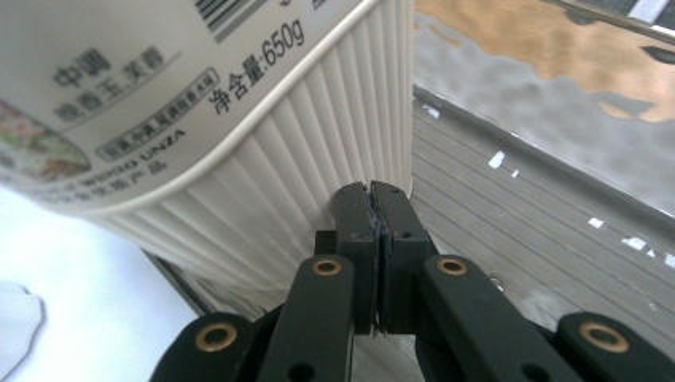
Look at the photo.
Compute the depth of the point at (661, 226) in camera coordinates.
As far as I can tell, the point at (661, 226) is 15.1cm from the camera.
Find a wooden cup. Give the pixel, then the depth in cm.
No wooden cup in view, so I can't say.
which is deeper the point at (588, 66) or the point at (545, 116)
Of the pair the point at (588, 66) and the point at (545, 116), the one farther out is the point at (545, 116).
